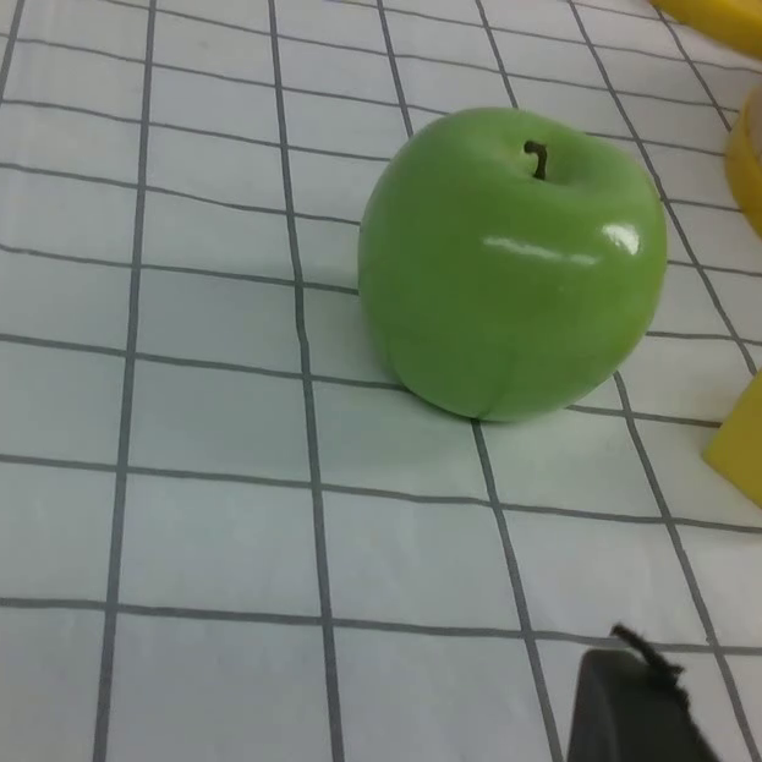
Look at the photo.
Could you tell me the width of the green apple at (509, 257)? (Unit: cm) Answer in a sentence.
From the image, the width of the green apple at (509, 257) is estimated at 7.6 centimetres.
